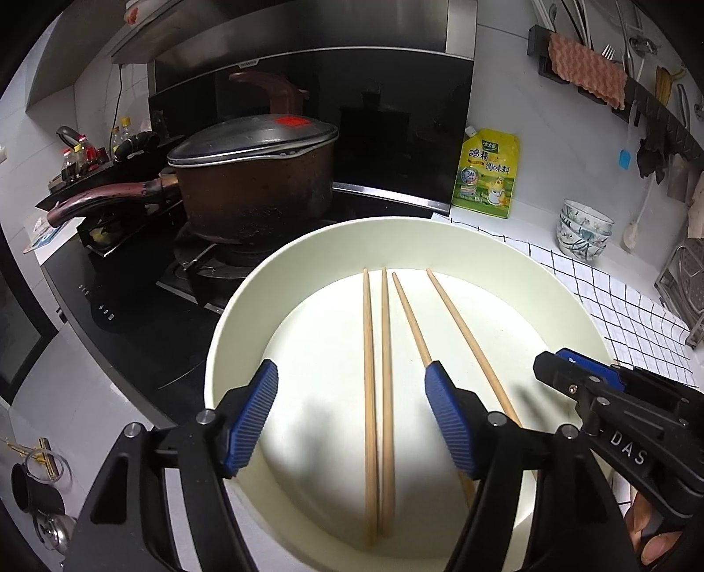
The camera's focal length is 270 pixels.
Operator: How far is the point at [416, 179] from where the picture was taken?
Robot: roughly 18.3 inches
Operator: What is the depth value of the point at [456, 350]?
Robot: roughly 8.3 inches
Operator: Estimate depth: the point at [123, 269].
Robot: roughly 12.6 inches
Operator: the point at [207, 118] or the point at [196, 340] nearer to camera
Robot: the point at [196, 340]
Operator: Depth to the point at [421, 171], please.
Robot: roughly 17.8 inches
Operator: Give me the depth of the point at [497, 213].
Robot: roughly 18.7 inches
